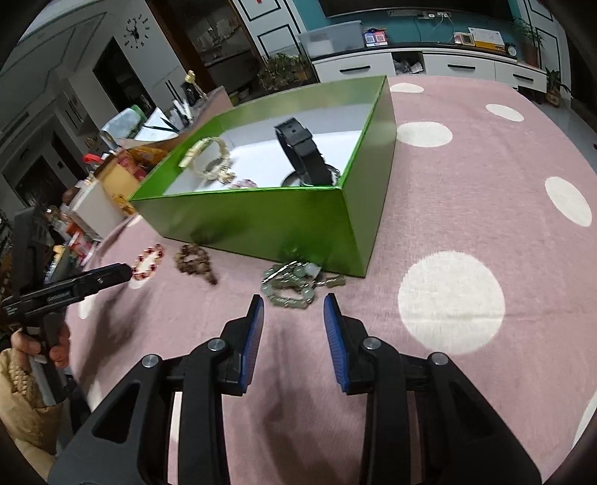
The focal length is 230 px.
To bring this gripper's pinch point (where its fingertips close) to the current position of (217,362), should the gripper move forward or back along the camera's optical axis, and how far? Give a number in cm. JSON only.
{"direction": "back", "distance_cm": 5.8}

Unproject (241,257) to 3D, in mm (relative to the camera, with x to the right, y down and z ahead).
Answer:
(-47, 13, 197)

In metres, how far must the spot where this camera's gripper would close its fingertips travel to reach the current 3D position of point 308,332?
0.02

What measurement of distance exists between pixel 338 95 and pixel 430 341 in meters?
0.26

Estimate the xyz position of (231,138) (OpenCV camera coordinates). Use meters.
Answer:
(-0.109, -0.178, 0.353)

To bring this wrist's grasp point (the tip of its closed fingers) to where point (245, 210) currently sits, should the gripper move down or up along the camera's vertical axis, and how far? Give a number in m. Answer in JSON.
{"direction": "up", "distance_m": 0.055}

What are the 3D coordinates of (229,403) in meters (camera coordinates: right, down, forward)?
(-0.043, 0.104, 0.118)

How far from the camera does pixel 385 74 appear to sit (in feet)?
4.10

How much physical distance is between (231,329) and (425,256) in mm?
125

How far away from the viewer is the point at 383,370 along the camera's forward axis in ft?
0.21

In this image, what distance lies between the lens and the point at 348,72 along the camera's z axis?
4.369ft

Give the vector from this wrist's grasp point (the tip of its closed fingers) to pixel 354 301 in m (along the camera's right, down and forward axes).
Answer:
(0.036, 0.000, 0.008)

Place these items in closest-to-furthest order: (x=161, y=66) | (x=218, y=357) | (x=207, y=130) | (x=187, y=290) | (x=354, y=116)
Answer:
1. (x=218, y=357)
2. (x=187, y=290)
3. (x=354, y=116)
4. (x=207, y=130)
5. (x=161, y=66)

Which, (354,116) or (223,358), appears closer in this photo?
(223,358)

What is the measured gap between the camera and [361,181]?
4.42 inches

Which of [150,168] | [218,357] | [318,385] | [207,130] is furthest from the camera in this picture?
[150,168]

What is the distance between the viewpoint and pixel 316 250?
14.0 centimetres

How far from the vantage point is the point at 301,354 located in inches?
5.00

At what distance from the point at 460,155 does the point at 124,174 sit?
54.5 centimetres

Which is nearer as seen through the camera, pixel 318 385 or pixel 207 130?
pixel 318 385

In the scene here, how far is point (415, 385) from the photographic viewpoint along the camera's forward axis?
63 millimetres

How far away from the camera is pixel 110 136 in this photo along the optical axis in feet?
1.43

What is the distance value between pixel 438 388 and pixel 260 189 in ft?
0.38

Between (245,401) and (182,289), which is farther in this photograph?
(182,289)

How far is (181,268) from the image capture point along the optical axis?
214 millimetres

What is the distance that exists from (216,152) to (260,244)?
9.70 inches

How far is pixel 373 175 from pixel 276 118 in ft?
0.73
